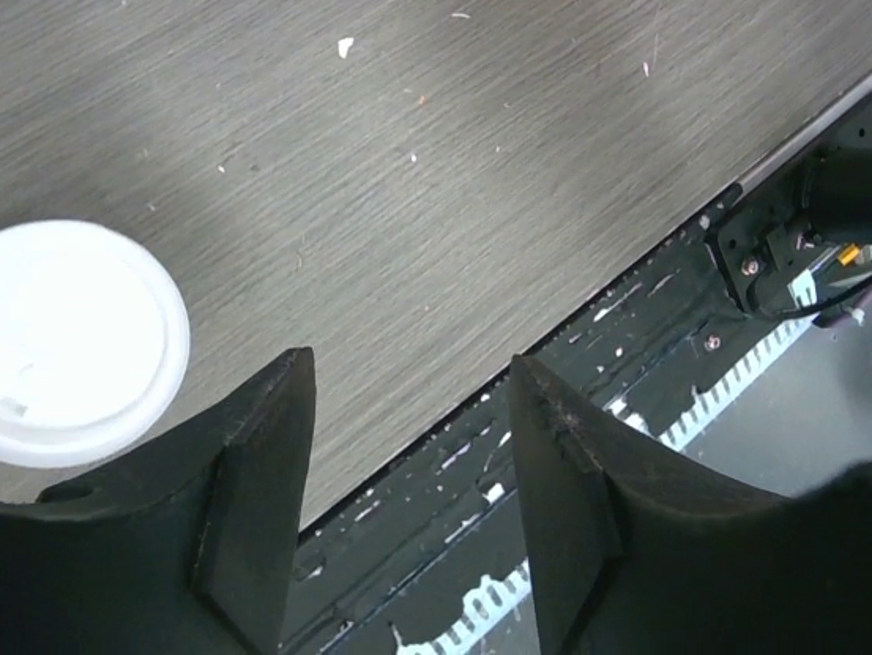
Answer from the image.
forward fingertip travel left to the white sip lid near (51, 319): 2.9 inches
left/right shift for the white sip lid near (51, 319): left by 5.5 inches
